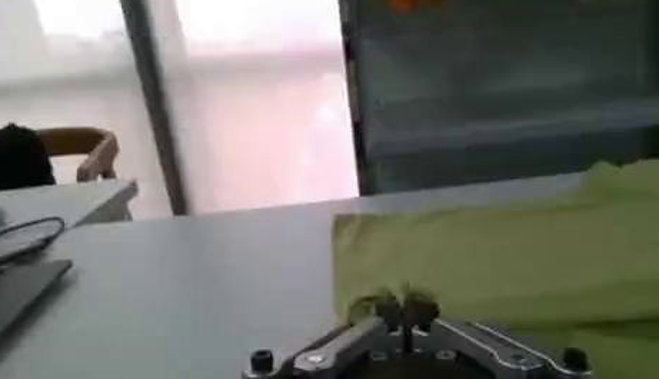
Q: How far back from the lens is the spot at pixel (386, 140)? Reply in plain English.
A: Somewhere near 108.2 cm.
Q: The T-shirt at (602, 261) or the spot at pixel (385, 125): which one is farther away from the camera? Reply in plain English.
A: The spot at pixel (385, 125) is deeper.
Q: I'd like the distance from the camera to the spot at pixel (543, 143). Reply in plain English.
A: Maybe 143.0 cm.
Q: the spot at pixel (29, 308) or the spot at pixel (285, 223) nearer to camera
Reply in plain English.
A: Pretty sure it's the spot at pixel (29, 308).
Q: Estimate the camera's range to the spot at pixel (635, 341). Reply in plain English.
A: Estimated at 26.6 cm.
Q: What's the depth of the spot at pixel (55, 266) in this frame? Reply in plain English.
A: Estimated at 46.0 cm.
